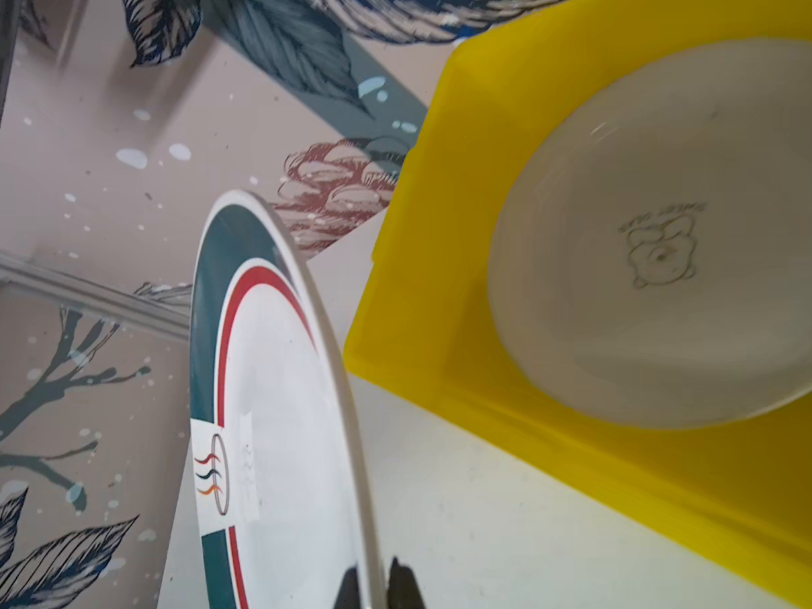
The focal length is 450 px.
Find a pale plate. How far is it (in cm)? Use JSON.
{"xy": [718, 226], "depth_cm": 23.3}
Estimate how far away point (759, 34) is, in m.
0.23
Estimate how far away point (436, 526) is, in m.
0.35
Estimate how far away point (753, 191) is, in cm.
22.4
